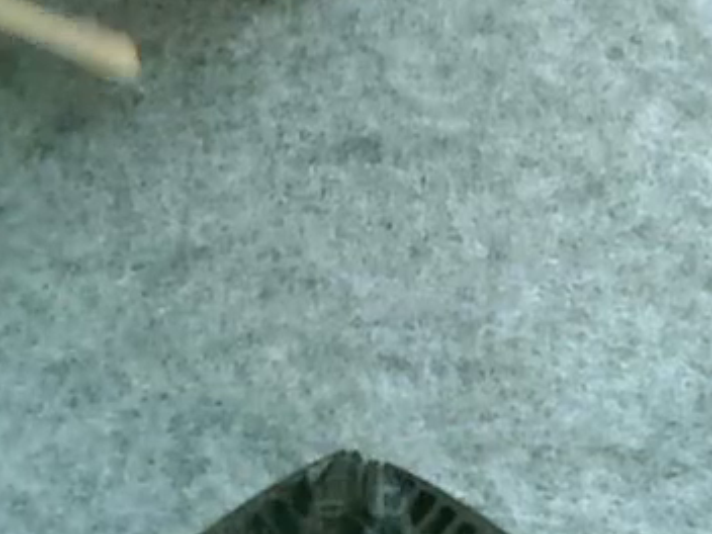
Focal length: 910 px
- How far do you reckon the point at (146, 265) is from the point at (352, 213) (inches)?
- About 1.5 in
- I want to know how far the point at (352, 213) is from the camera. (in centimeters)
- About 16.7 cm
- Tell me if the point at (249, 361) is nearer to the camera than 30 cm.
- Yep
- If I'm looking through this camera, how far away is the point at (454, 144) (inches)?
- About 6.8 in
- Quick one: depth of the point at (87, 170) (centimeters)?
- About 17.2 cm
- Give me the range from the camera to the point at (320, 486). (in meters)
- About 0.122 m
